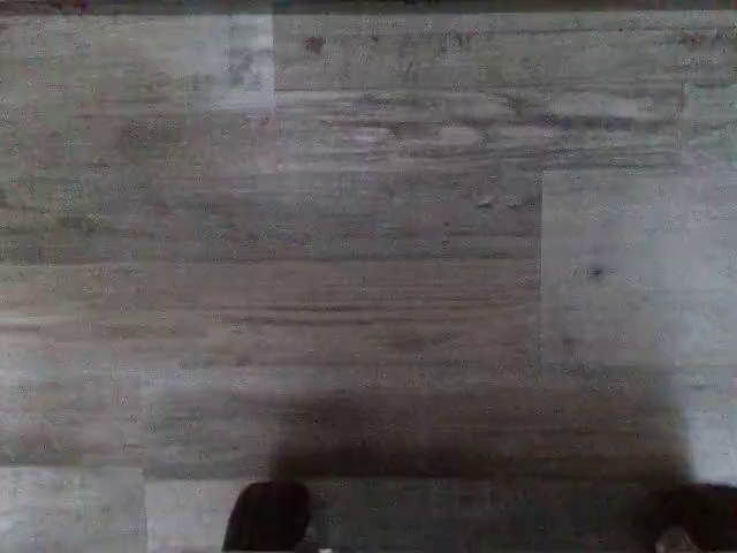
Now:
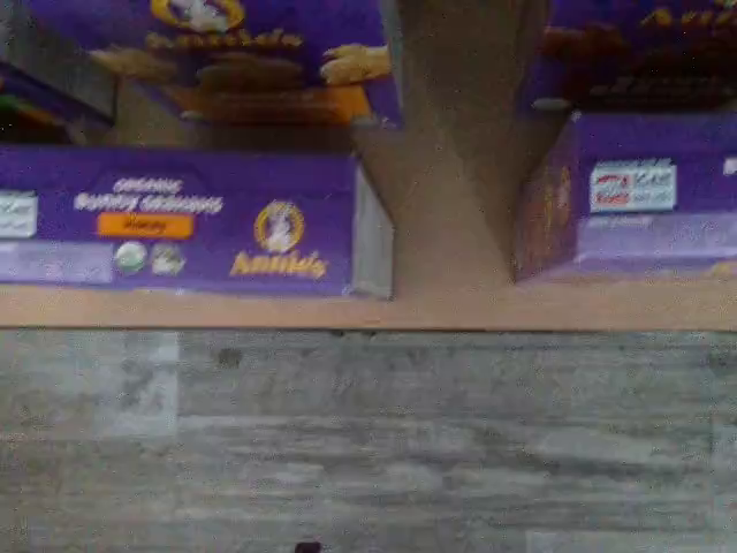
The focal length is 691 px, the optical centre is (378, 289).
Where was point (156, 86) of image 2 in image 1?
out of view
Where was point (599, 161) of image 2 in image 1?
out of view
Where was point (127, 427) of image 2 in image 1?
[234, 102]
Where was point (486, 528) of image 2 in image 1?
[513, 171]
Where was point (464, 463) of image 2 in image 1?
[498, 123]
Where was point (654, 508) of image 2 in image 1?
[637, 150]
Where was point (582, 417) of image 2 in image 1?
[588, 84]
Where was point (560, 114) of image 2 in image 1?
out of view
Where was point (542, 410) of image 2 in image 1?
[559, 80]
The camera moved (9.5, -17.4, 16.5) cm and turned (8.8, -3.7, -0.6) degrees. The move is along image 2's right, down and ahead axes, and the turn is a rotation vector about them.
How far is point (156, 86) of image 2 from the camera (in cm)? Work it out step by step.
In image 1: out of view, so can't triangulate
Depth by eye ≈ 35.8 cm
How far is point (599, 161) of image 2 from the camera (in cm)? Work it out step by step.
In image 1: out of view, so can't triangulate
Depth by eye ≈ 22.0 cm
